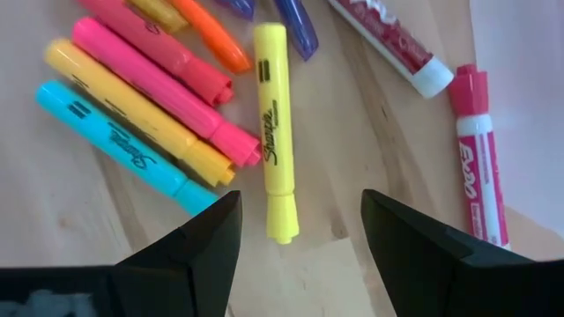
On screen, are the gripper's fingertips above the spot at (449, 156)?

no

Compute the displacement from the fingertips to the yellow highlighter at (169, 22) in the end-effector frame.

7.3cm to the left, 7.0cm up, 8.2cm forward

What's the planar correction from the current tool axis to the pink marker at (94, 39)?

11.1cm to the left, 6.1cm up

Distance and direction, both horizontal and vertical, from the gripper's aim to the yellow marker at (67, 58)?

12.6cm to the left, 5.1cm up

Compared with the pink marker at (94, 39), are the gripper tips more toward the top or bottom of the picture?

bottom

